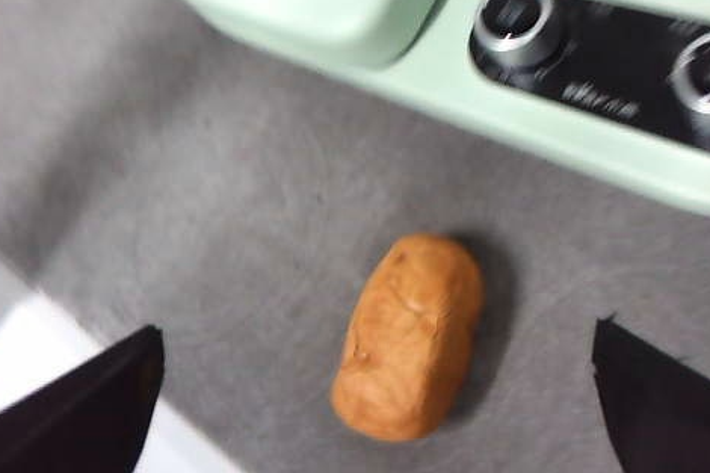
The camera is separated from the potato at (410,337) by 0.285 meters.
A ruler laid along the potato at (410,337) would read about 0.092 meters.
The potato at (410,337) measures 0.056 meters across.
